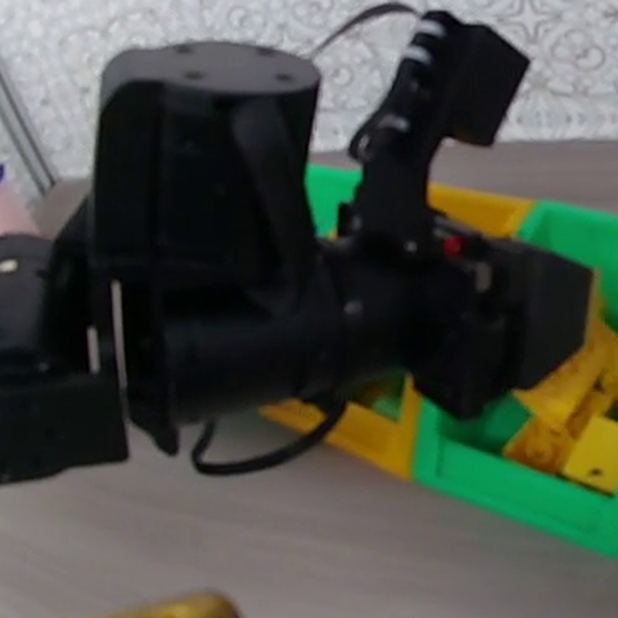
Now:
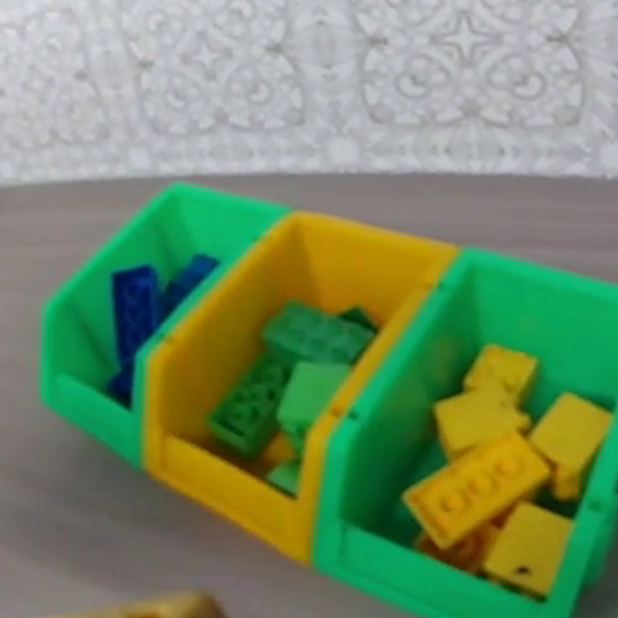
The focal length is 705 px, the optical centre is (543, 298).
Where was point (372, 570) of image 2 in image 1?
[467, 476]
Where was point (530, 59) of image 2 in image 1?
[589, 34]
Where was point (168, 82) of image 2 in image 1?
hidden
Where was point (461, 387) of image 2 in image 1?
hidden
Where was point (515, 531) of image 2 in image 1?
[588, 440]
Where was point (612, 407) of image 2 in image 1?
out of view
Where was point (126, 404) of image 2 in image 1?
hidden
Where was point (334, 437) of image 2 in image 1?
hidden
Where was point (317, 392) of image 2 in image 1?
hidden
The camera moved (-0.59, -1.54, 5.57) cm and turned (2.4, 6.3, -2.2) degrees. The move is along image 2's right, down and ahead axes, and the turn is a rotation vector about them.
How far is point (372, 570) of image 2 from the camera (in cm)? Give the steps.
Match in image 1: (467, 476)
Lens distortion: too large to triangulate
Estimated depth ~ 28.5 cm
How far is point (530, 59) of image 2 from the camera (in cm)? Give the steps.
Match in image 1: (589, 34)
Lens distortion: too large to triangulate
Estimated depth ~ 53.5 cm
